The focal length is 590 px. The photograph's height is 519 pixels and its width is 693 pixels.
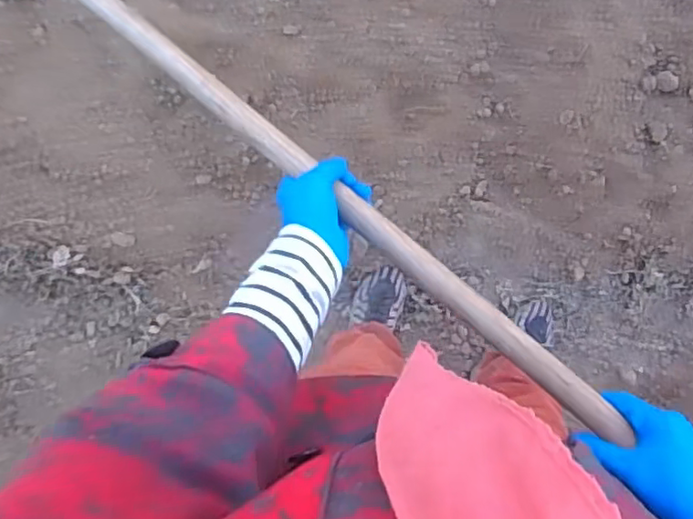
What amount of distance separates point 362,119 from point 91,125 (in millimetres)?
499

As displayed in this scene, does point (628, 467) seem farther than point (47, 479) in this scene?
Yes

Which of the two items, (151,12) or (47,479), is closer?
(47,479)

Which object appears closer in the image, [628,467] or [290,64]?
[628,467]

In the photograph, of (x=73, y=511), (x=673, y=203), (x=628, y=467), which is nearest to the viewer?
(x=73, y=511)

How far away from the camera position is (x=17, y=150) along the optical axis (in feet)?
3.92

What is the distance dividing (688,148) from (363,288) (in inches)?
29.83

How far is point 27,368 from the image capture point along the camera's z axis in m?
1.30

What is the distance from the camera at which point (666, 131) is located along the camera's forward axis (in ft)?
3.76

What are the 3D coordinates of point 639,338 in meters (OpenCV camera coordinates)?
(0.653, 0.179, 1.246)

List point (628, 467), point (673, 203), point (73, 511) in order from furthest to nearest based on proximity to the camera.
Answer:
point (673, 203)
point (628, 467)
point (73, 511)

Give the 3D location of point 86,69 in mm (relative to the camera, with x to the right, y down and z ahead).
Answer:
(-473, -364, 1196)

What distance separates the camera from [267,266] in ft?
1.56

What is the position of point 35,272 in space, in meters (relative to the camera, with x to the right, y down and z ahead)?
(-0.568, 0.012, 1.275)

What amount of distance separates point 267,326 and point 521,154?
900 mm

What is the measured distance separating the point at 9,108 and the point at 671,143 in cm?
129.1

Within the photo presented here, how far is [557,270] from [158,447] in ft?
3.46

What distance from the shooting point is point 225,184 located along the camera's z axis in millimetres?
1257

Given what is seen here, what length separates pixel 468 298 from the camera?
0.51 meters

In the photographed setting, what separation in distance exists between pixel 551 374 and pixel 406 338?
769 mm

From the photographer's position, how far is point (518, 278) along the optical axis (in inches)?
49.69

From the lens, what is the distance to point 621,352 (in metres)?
1.24

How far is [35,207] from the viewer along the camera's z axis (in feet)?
4.05
